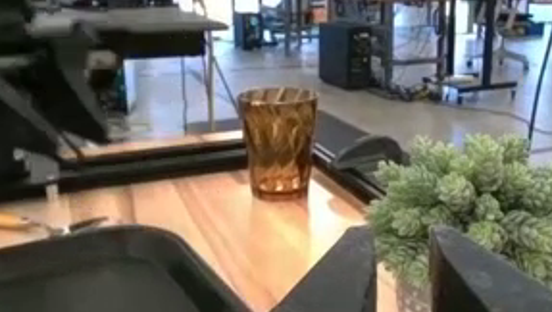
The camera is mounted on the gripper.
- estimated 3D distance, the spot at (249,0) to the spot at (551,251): 5.452 metres
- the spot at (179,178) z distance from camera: 0.788 metres
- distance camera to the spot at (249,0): 5.610 metres
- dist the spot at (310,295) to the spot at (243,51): 5.816 metres
